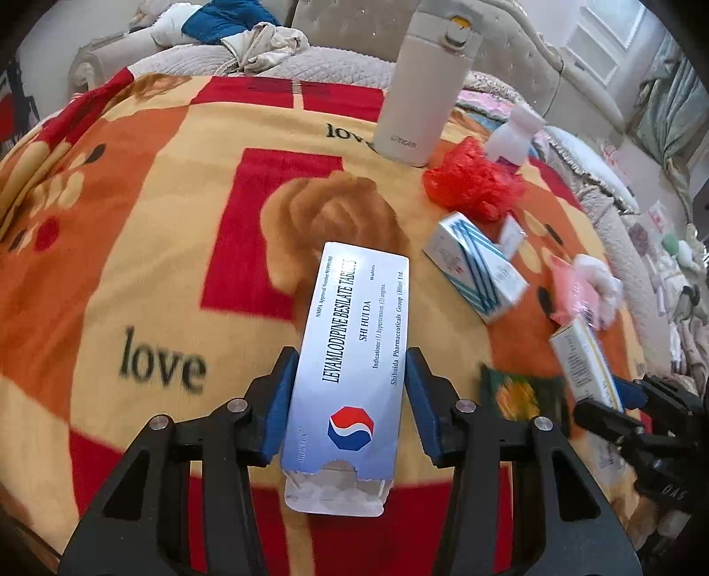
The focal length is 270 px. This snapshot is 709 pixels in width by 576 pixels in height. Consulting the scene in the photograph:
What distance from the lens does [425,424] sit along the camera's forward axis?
80 mm

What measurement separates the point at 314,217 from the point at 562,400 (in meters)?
0.22

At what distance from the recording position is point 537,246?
0.23 meters

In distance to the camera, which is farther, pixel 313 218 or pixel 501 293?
pixel 313 218

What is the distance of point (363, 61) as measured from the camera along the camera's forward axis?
0.82 meters

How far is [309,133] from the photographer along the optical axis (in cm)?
23.2

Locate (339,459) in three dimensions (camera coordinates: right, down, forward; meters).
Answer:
(-0.004, 0.064, 0.089)

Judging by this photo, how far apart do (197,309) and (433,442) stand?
0.13 meters

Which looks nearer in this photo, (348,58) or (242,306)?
(242,306)

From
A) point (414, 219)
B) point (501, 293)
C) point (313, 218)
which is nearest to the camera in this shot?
point (501, 293)

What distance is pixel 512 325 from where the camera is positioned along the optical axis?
0.17 m

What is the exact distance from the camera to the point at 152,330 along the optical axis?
0.12 m

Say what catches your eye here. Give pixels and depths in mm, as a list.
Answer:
- silver-blue tablet box [354,363]: 108 mm
- tall beige flask [421,84]: 174 mm

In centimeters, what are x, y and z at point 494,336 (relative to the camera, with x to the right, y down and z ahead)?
(9.8, 3.2, 16.7)

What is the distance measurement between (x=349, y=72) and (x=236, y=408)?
97.9 cm

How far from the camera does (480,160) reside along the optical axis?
17.7 centimetres

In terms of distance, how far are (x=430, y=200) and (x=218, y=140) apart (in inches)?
7.95

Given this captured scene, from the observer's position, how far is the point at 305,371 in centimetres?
10.3
